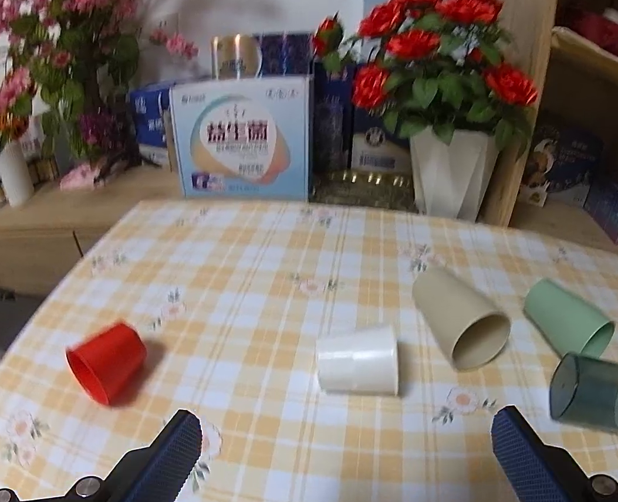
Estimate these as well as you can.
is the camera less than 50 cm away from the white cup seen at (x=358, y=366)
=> Yes
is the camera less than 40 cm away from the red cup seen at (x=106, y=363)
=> Yes
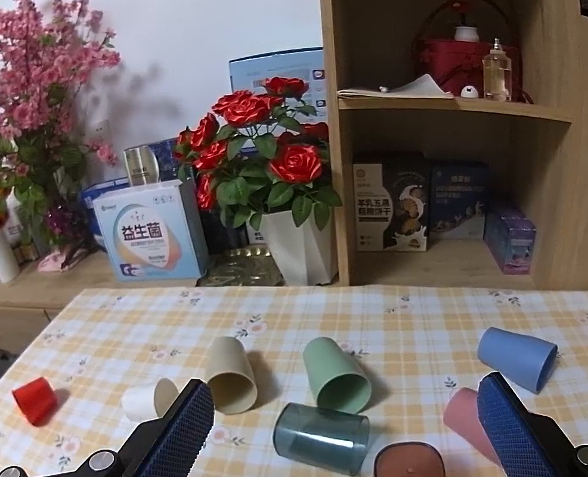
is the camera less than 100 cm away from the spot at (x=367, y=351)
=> Yes
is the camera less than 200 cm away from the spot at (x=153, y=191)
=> Yes
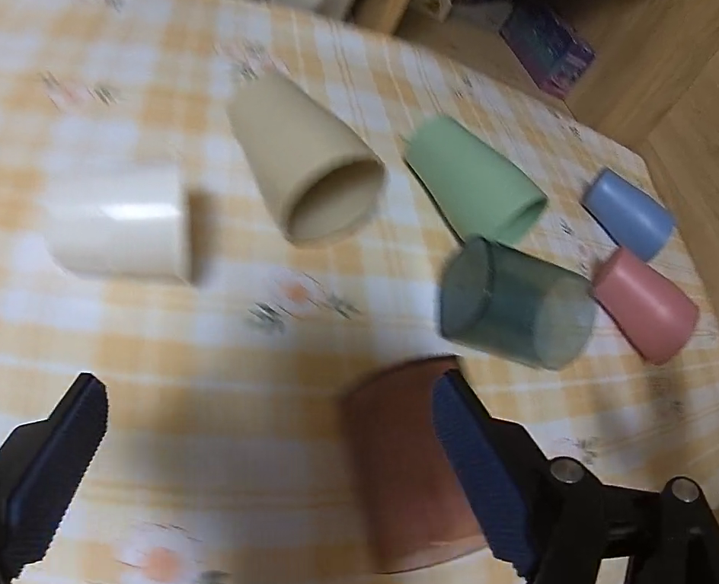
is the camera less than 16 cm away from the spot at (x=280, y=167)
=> No
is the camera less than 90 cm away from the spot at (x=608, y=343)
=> Yes
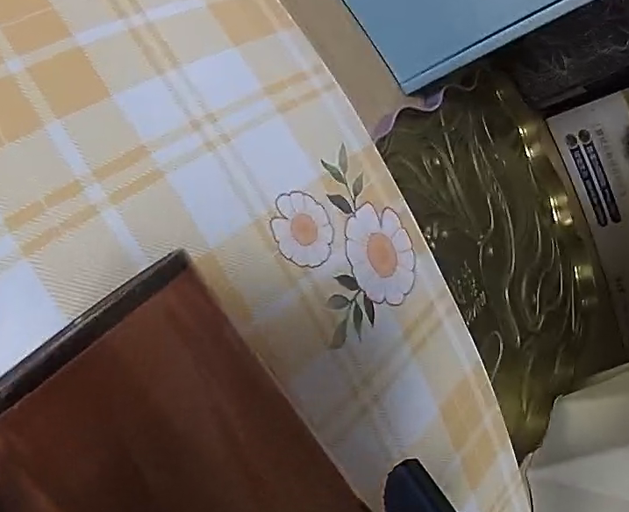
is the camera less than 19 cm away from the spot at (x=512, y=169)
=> No
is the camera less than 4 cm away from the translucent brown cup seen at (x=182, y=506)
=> No
